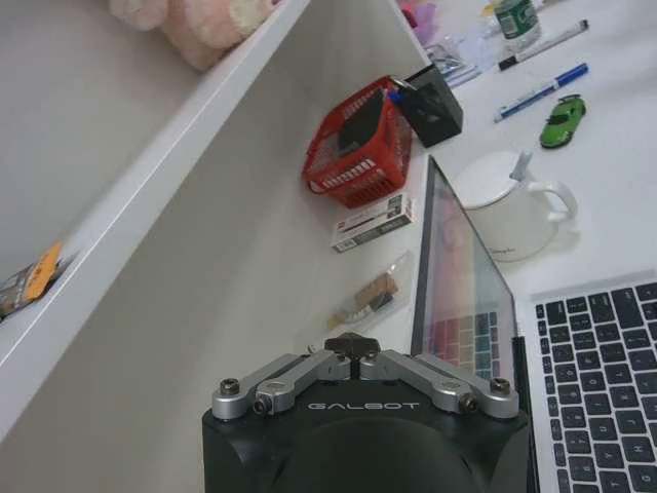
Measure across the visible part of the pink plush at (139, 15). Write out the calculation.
Physical size ≈ 6.0 cm
Endpoints: (114, 15), (166, 15)
Size in the image = 166 - 114 = 52 px
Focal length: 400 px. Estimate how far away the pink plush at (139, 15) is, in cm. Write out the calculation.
Distance = focal length · physical size / size in the image = 400 · 6.0 / 52 = 46.2 cm
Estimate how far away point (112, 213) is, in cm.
23.2
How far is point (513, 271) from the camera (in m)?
0.453
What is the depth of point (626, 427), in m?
0.293
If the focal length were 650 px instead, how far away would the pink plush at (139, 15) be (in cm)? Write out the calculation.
Distance = focal length · physical size / size in the image = 650 · 6.0 / 52 = 75.0 cm
